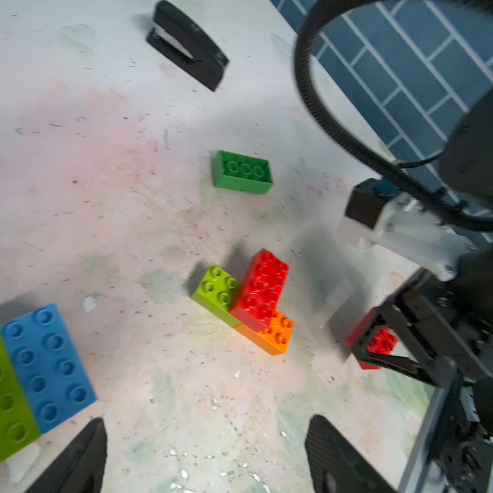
If the black wedge-shaped stapler and the blue brick at [48, 367] were towed in a line straight toward the camera, would the blue brick at [48, 367] be in front? yes
Suppose the black wedge-shaped stapler slid a tiny bit left within the picture. Would its on-screen distance from the blue brick at [48, 367] grow? no
Assuming they are the same real size, which would fill more of this camera's frame, the blue brick at [48, 367] or the black wedge-shaped stapler? the blue brick
Would sliding the black wedge-shaped stapler rightward in the image start closing the horizontal gap to the blue brick at [48, 367]? no
